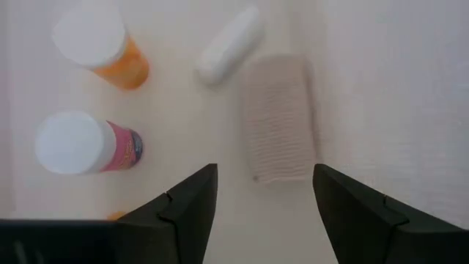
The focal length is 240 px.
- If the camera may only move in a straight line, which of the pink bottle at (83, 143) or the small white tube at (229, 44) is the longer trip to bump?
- the small white tube
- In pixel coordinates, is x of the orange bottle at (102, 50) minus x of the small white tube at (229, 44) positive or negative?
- negative
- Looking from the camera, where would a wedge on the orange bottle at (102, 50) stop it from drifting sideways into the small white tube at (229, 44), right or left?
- right
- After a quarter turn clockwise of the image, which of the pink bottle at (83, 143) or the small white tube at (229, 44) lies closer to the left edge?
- the pink bottle
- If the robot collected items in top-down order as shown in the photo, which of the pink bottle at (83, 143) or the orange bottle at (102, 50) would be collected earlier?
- the orange bottle
